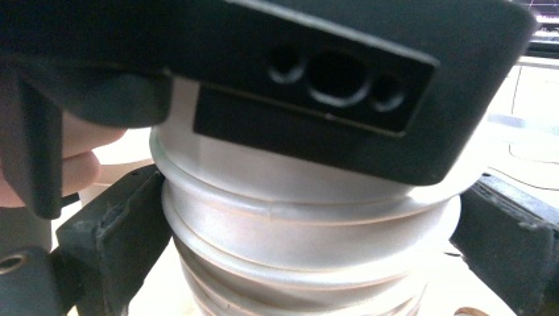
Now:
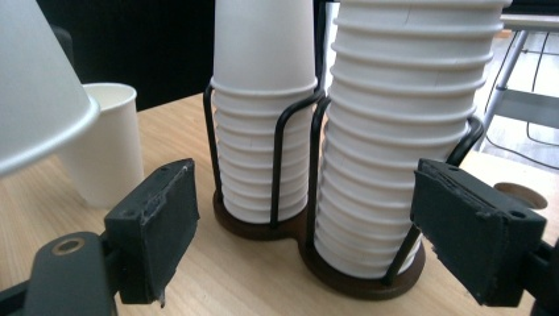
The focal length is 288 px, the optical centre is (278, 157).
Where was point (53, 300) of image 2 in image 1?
on the gripper
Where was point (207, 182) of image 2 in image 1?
out of view
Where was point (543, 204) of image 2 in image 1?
out of view
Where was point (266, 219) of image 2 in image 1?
out of view
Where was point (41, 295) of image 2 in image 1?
on the gripper
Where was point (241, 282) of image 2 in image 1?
out of view
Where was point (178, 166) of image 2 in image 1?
on the gripper
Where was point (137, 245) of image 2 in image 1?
on the gripper
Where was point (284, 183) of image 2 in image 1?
out of view
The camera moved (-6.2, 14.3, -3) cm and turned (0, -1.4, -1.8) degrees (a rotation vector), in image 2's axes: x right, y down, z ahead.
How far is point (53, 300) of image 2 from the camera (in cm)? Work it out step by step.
Match in image 1: it moves with the camera, so can't triangulate
Estimated depth ~ 4.7 cm
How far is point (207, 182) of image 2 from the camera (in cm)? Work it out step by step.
Match in image 1: out of view, so can't triangulate
Estimated depth ~ 33.7 cm
